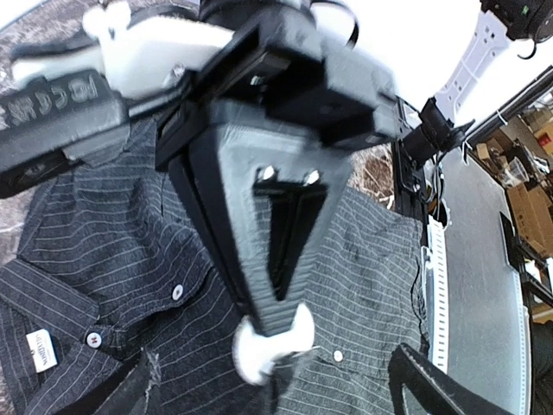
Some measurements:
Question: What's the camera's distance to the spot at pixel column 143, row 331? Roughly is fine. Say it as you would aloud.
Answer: Twenty-two centimetres.

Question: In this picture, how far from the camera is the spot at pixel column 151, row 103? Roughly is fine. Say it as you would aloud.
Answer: Nine centimetres.

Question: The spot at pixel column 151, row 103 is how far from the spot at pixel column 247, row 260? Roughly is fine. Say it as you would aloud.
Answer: Six centimetres.

